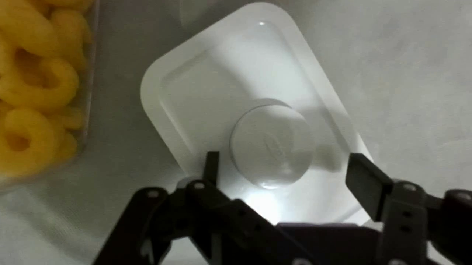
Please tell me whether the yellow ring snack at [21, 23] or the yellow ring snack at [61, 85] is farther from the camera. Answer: The yellow ring snack at [61, 85]
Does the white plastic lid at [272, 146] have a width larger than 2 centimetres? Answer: Yes
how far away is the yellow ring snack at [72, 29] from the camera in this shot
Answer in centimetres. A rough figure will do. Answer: 15 centimetres
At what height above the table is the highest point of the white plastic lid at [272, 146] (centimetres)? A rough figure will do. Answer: 5 centimetres
